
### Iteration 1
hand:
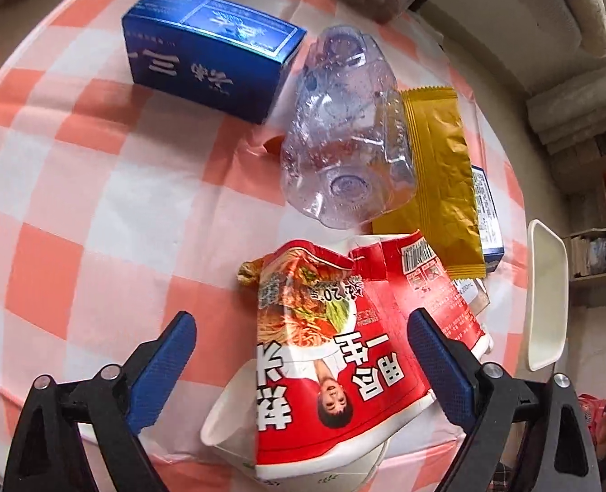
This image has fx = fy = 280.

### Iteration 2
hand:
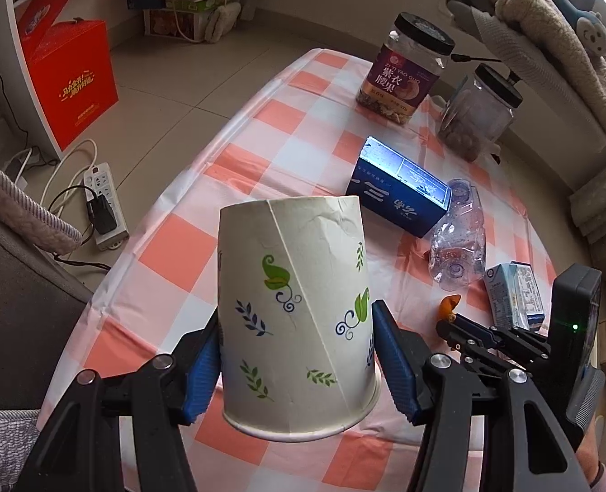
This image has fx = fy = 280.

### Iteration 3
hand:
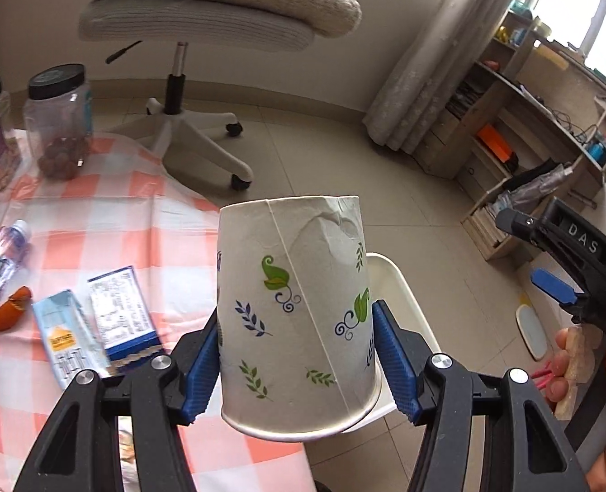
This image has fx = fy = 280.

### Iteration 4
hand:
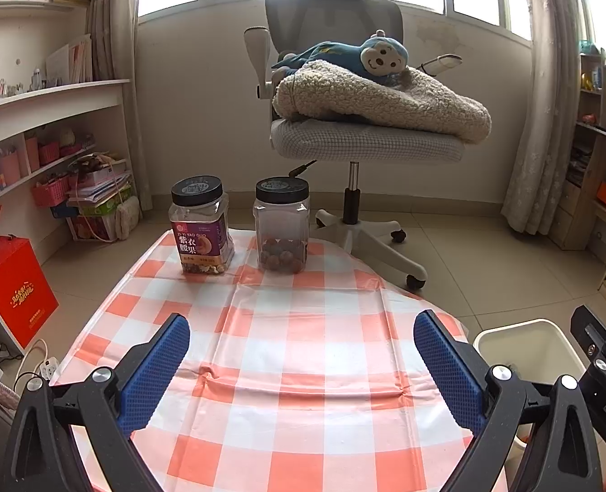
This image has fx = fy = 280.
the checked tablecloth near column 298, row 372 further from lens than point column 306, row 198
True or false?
False
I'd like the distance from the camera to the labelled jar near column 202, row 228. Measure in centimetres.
45.9 cm
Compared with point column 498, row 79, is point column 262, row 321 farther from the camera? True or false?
False
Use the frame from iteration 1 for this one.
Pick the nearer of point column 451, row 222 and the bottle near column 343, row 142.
The bottle near column 343, row 142
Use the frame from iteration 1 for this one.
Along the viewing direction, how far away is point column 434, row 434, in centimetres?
18.9 cm
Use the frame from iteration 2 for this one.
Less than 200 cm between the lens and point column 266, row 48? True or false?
True
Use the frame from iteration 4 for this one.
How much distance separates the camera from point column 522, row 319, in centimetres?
71.1 cm
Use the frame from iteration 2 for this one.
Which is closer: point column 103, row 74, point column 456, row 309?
Point column 456, row 309
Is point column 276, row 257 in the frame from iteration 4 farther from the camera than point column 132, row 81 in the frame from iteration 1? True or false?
True
